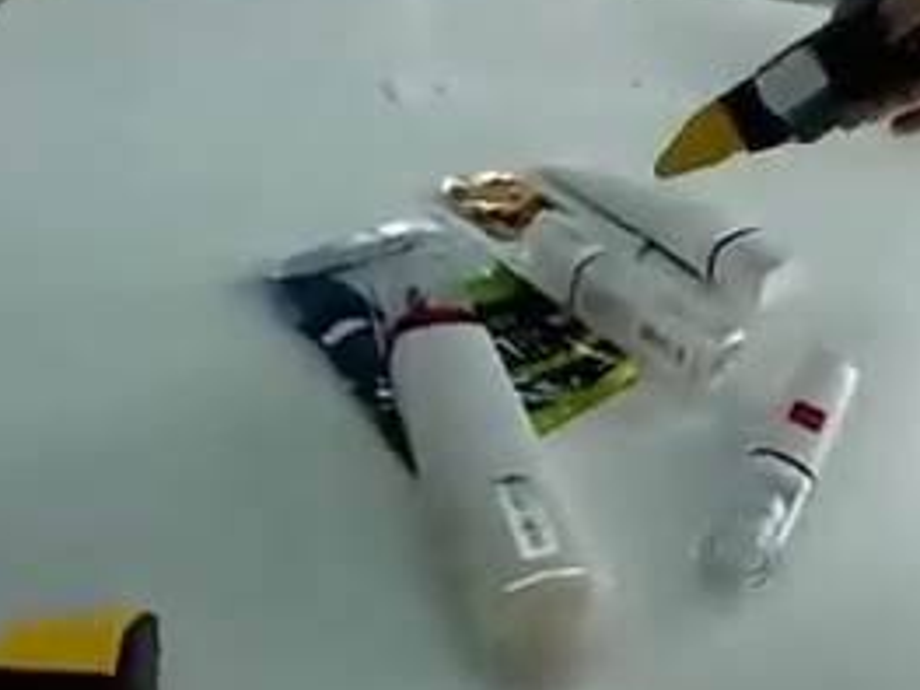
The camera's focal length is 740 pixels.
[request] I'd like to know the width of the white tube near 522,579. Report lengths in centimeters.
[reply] About 3.8 centimeters.
